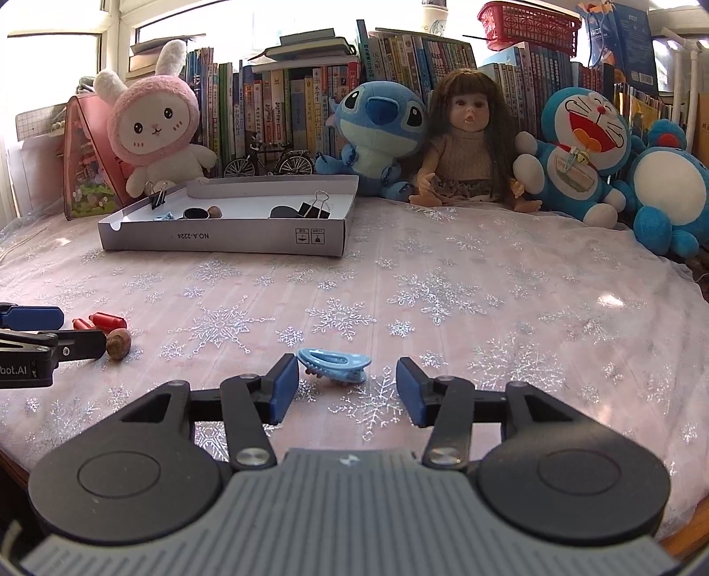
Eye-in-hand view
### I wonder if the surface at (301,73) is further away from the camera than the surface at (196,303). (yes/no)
yes

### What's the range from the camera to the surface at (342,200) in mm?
465

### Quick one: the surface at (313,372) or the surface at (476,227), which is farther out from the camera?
surface at (476,227)

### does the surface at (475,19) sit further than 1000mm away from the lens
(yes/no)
no

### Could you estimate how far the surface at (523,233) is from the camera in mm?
357

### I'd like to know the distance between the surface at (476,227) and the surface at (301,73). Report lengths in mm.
449

